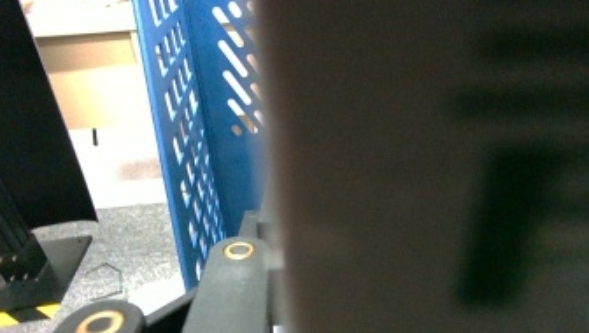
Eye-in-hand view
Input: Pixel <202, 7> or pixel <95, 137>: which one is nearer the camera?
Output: pixel <202, 7>
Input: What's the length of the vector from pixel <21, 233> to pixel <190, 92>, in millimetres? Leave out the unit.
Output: 1276
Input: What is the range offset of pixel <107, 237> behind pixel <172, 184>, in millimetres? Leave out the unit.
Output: 1263
